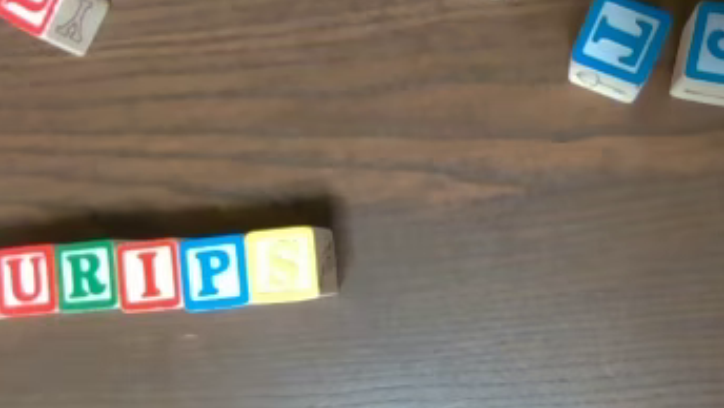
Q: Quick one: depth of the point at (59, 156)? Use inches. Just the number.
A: 13.9
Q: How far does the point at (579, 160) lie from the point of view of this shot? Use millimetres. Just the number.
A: 289
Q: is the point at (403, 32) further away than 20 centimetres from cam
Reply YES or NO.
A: YES
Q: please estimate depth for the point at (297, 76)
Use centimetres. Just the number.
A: 32.5
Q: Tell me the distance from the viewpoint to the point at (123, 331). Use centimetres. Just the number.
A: 33.7
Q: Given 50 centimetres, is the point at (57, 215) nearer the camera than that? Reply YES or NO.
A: YES
